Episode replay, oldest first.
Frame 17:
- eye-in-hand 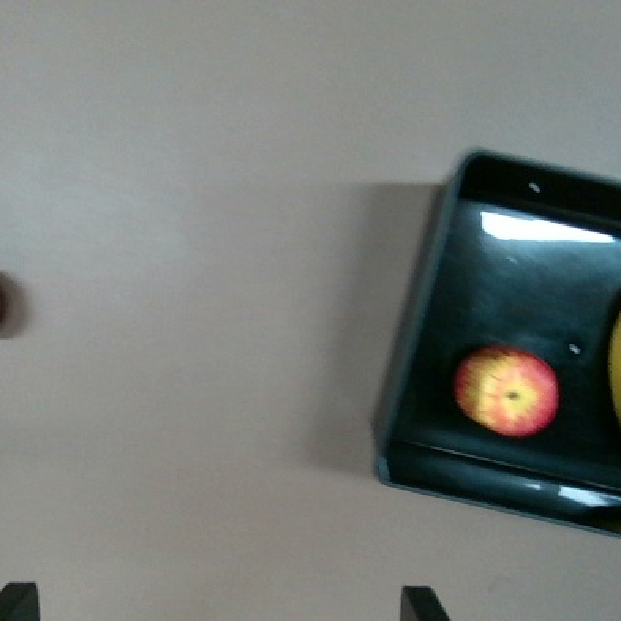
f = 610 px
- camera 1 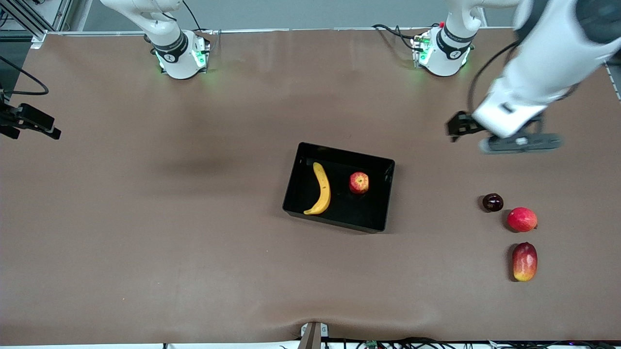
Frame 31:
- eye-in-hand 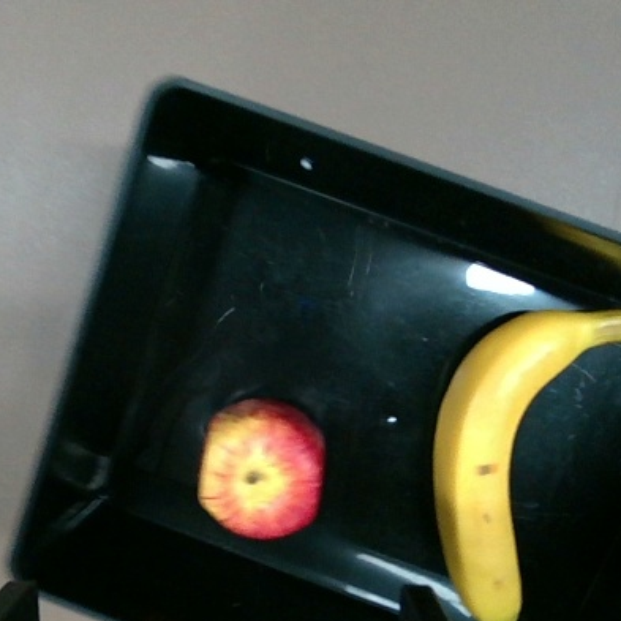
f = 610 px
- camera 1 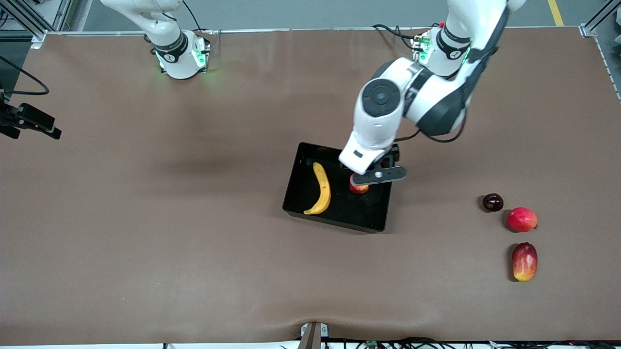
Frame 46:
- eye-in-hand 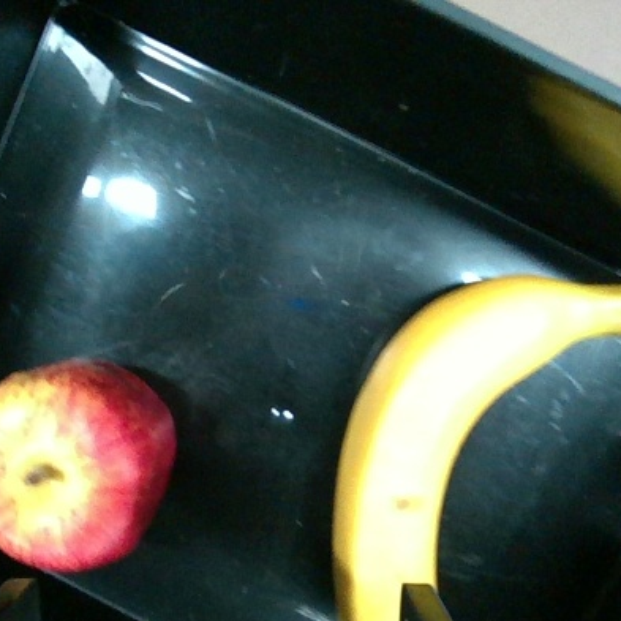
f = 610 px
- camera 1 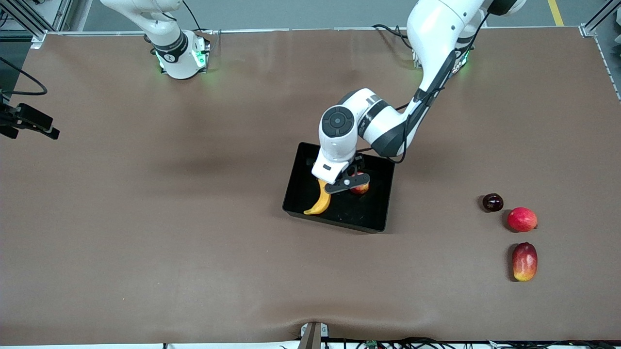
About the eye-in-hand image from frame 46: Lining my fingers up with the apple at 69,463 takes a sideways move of 0.049 m left.
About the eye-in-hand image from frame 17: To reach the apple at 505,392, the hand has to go right.
